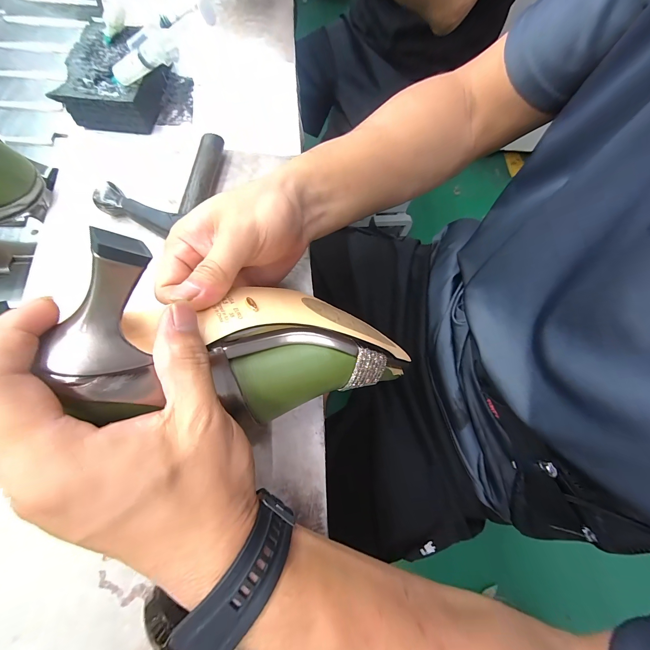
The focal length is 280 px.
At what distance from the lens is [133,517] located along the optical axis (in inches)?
4.30

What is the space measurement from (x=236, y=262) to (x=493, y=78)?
0.920 feet

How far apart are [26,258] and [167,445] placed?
35.1cm

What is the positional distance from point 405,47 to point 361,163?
1.933 ft

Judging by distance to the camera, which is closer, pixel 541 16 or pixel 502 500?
pixel 541 16

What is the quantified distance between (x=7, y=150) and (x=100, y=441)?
0.963 feet

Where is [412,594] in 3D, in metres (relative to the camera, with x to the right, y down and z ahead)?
(0.051, 0.157, 0.160)

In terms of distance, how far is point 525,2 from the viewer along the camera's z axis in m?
0.844

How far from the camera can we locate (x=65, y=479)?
0.329 ft

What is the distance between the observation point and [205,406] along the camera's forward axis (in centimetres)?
13.4

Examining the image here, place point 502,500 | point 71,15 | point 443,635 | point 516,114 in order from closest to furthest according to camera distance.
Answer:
point 443,635
point 516,114
point 502,500
point 71,15

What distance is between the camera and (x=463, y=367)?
313 mm

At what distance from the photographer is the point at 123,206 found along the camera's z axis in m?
0.254

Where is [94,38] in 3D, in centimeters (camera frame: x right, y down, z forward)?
(-25.5, -31.6, 30.5)

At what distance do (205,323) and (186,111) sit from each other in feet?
1.018

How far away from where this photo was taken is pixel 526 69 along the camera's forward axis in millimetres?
221

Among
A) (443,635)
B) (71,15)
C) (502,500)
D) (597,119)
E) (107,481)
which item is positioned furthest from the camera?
(71,15)

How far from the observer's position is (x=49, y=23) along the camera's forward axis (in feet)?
1.469

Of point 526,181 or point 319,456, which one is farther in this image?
point 526,181

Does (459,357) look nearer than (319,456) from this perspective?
No

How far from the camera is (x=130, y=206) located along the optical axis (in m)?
0.255

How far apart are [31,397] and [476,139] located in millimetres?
390

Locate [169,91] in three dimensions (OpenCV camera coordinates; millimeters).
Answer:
(-185, -277, 328)
